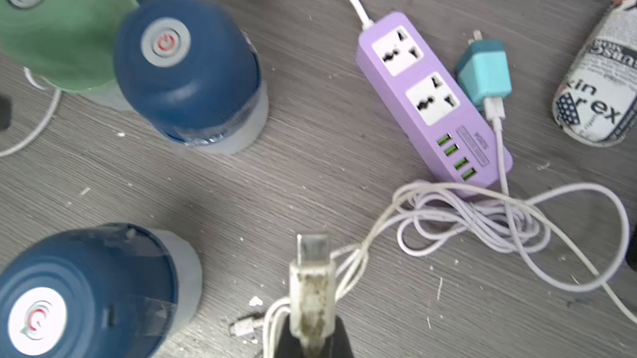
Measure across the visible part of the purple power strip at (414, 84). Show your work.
Real size ≈ 15.6 cm
Edges: (373, 25), (487, 187)
Size in the image = √((487 - 373)² + (187 - 25)²) = 198 px
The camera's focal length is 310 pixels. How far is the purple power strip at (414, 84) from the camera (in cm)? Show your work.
Distance = focal length · real size / size in the image = 310 · 15.6 / 198 = 24.4 cm
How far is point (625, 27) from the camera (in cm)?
25.7
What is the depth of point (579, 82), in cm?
25.4
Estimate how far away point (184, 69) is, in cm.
18.3
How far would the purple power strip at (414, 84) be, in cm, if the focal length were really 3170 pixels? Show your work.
Distance = focal length · real size / size in the image = 3170 · 15.6 / 198 = 249.8 cm
